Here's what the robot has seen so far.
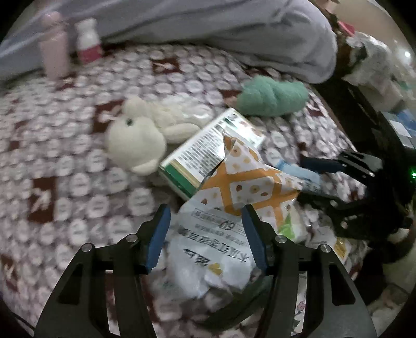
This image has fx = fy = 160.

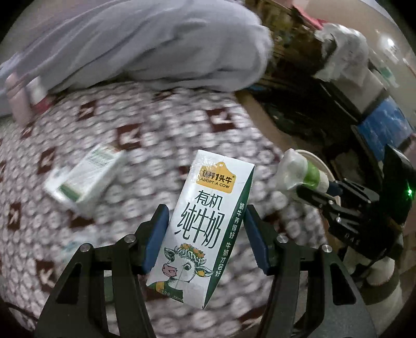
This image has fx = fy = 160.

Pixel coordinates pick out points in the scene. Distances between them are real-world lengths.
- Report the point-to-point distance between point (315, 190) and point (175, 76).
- Approximately 12.6 inches
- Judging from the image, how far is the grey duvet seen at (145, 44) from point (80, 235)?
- Approximately 13.0 inches
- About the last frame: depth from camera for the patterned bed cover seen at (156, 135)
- Approximately 10.0 inches
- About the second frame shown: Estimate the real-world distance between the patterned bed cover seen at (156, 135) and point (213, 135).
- Approximately 3.8 inches
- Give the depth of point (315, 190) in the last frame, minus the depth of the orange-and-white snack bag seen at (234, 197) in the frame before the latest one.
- 1.3 inches
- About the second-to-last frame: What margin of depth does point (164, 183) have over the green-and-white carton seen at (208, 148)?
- Approximately 1.0 inches
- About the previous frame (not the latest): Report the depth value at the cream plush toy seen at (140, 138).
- Approximately 4.2 inches
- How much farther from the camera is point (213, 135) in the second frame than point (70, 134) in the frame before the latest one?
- 4.5 inches
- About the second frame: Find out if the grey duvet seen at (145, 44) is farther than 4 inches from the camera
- Yes
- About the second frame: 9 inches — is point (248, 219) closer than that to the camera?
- Yes
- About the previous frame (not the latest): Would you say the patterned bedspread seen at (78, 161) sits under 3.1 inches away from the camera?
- No
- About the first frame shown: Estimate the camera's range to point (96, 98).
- Approximately 7.3 inches
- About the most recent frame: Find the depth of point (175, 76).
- Approximately 11.4 inches
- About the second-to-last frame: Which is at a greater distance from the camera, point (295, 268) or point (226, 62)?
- Point (226, 62)
